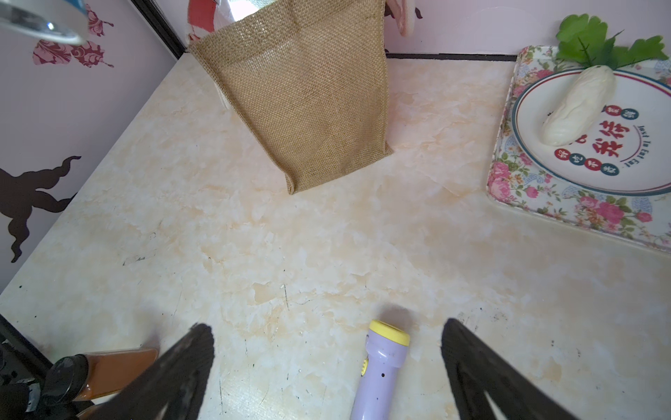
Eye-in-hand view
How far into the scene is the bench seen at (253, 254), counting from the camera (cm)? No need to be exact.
38
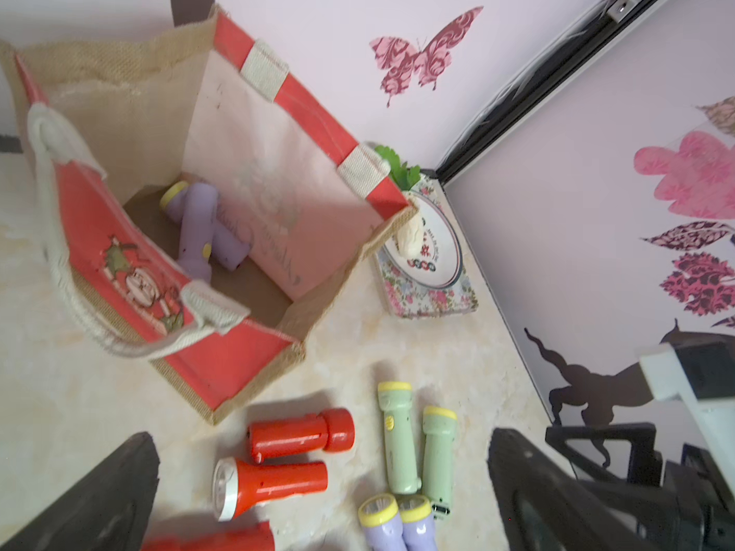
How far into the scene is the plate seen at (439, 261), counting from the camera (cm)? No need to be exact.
70
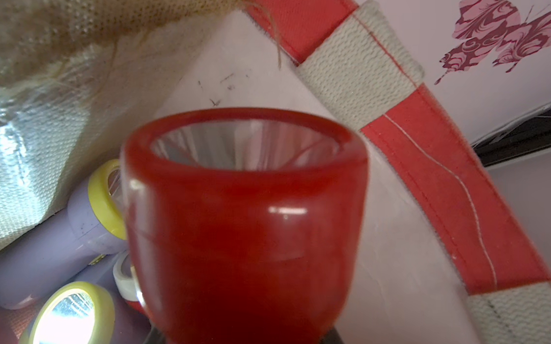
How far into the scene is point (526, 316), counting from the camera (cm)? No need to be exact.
15
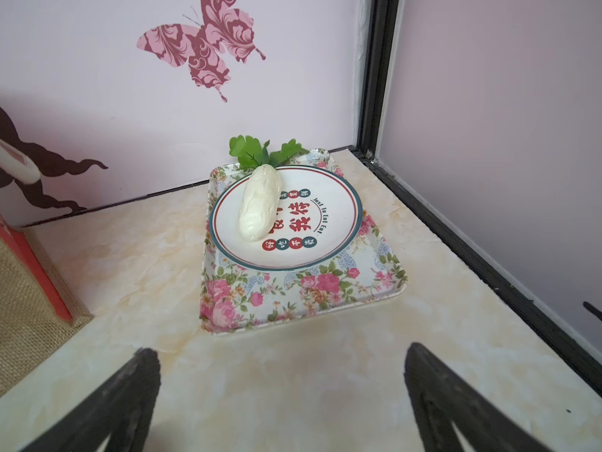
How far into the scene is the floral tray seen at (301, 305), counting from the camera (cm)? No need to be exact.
27
